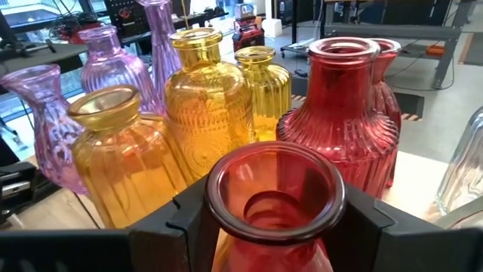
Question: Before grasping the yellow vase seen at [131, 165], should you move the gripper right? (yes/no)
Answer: no

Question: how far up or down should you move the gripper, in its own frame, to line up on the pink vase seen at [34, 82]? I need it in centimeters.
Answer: 3.0 cm up

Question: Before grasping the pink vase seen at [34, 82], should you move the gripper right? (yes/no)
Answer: no

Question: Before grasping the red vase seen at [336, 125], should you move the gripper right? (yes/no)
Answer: yes

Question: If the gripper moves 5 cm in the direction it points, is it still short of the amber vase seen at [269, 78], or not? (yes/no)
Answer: yes

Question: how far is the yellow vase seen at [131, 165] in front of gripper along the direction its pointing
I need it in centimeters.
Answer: 1.7 cm

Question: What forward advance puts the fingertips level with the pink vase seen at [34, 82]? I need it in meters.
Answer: 0.087 m

